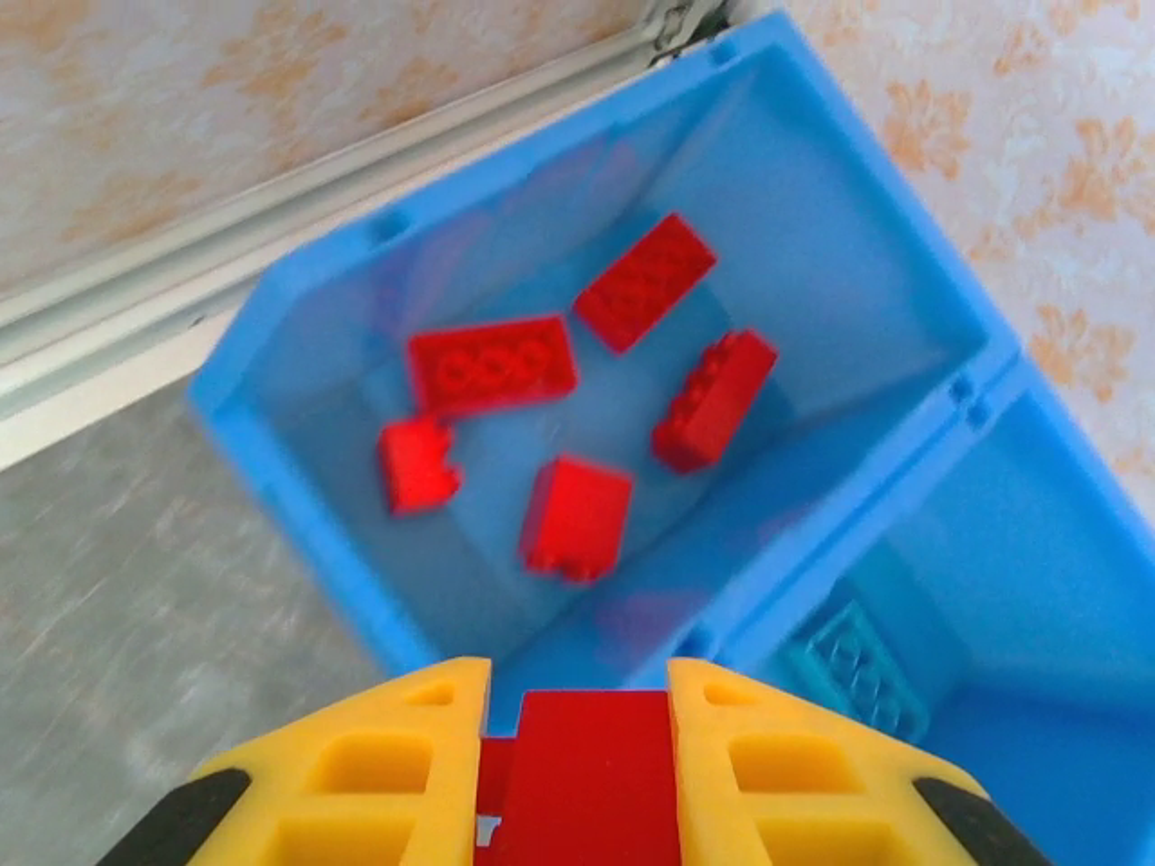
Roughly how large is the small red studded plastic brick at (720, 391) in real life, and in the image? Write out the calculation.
Physical span ≈ 7.0 cm
Edge pixels: (671, 467), (757, 336)
Span in the image = √((757 − 671)² + (467 − 336)²) = 157 px
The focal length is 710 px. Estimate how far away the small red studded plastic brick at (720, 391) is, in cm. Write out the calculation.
Depth = focal length × physical span / span in the image = 710 × 7.0 / 157 = 31.7 cm
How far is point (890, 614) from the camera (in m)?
0.34
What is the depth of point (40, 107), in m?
0.23
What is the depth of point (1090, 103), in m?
0.31
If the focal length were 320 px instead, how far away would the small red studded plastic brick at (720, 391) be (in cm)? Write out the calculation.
Depth = focal length × physical span / span in the image = 320 × 7.0 / 157 = 14.3 cm
